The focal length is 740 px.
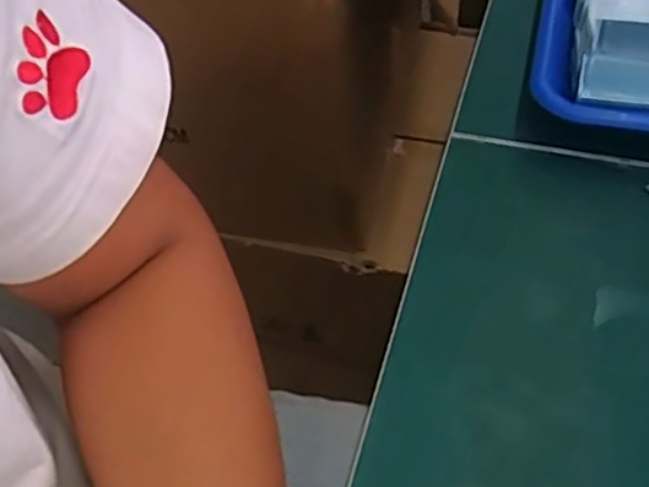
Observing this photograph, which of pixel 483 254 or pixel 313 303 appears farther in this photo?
pixel 313 303

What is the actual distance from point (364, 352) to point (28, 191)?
0.683m

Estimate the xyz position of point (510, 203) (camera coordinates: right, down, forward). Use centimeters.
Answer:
(9.7, -2.1, 37.8)

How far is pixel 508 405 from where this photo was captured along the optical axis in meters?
0.318

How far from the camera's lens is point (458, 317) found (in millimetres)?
347

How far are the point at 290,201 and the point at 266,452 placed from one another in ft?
1.327

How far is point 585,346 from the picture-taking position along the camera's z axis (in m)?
0.328

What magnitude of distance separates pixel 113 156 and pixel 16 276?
57 millimetres

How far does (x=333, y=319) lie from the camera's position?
2.959 ft

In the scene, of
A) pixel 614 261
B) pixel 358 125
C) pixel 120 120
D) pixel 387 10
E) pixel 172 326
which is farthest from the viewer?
pixel 387 10

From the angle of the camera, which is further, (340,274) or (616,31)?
(340,274)

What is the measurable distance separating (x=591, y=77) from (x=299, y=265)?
21.40 inches

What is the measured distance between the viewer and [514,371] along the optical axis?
12.86 inches

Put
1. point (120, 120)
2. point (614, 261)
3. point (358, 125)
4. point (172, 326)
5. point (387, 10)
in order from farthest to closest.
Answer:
point (387, 10), point (358, 125), point (614, 261), point (172, 326), point (120, 120)

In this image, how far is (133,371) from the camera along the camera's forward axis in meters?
0.287

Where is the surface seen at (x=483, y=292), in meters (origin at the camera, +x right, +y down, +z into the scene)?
(0.077, 0.023, 0.353)

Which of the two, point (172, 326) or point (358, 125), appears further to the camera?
point (358, 125)

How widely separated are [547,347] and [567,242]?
0.057 meters

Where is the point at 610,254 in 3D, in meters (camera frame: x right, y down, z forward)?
(0.137, 0.005, 0.348)

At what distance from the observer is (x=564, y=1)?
43.2cm

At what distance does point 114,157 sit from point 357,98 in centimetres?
31.3

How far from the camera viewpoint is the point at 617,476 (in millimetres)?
291

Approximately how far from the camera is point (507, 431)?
310mm
